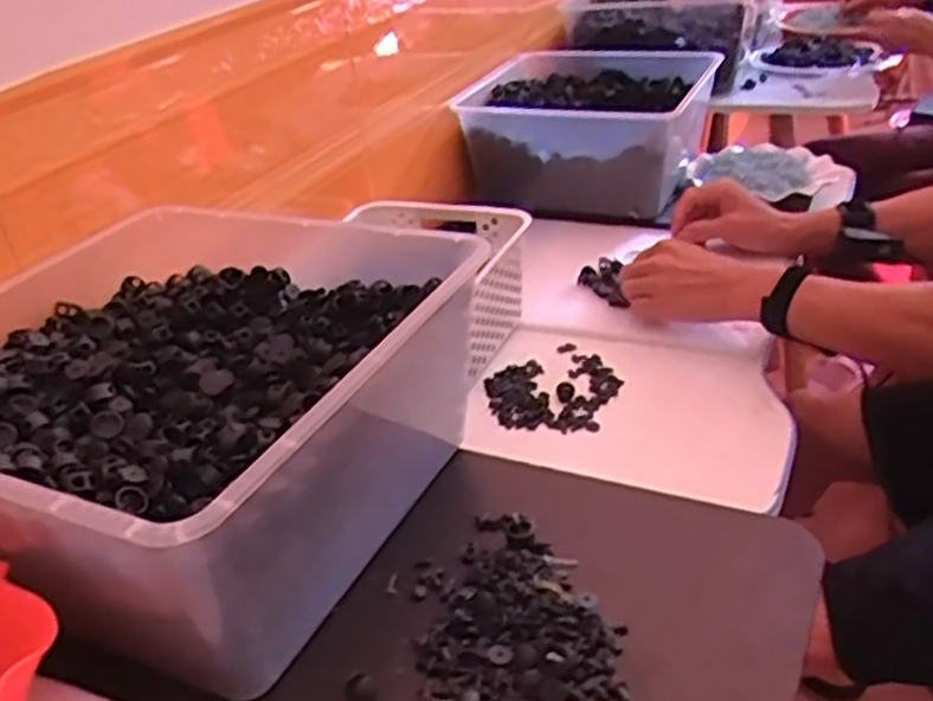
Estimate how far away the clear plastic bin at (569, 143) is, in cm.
127.7
